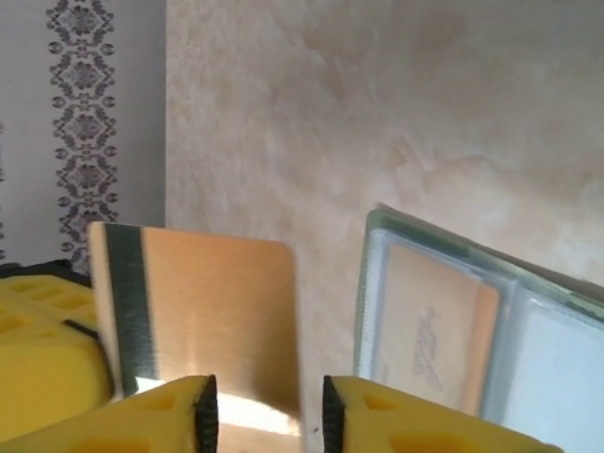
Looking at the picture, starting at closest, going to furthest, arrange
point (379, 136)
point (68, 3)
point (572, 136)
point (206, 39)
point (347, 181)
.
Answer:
point (572, 136), point (379, 136), point (347, 181), point (206, 39), point (68, 3)

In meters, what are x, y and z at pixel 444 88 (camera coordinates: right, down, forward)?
(0.055, -0.054, 0.205)

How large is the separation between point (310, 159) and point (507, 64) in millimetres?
135

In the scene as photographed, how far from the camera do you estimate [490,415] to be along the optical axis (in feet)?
0.64

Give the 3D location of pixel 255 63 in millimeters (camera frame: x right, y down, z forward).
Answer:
(-31, -109, 344)

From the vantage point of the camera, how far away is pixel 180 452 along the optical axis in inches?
2.74

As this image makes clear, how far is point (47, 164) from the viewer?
0.58 m

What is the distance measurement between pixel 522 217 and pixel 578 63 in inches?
2.05

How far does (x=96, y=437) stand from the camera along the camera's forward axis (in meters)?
0.07

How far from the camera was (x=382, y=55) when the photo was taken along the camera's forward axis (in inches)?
9.21

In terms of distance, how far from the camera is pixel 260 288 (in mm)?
97

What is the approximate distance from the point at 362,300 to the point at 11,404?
0.18m

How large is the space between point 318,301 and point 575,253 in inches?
6.41

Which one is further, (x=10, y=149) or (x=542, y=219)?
(x=10, y=149)

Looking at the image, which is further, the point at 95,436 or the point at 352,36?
the point at 352,36

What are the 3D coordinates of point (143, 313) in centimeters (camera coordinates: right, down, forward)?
(-3.4, 1.9, 11.0)

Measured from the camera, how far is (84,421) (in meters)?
0.07

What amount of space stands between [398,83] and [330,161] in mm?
66

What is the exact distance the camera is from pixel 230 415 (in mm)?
108

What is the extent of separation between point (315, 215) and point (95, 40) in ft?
1.35

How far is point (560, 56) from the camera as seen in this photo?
16.3 centimetres

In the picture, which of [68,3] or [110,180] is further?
[110,180]

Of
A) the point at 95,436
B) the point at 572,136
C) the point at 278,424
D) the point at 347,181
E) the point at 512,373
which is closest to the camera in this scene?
the point at 95,436
